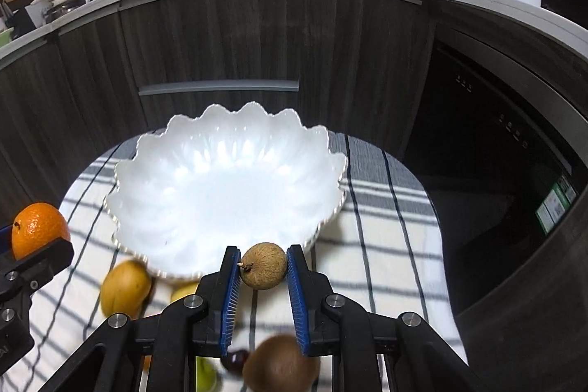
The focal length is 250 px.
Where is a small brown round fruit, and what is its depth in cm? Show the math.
Position in the image: (262, 266)
Opposite edges: (262, 242), (262, 289)
Apparent span = 289 - 242 = 47 px
True span: about 2.1 cm
Distance = focal length * true span / apparent span = 250 * 2.1 / 47 = 11.2 cm
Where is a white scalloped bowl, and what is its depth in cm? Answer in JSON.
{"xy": [246, 177], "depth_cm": 35.4}
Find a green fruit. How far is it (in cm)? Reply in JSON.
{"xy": [205, 372], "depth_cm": 15.4}
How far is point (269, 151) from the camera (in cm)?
36.9
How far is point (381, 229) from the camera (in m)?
0.286
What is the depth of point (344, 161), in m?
0.271
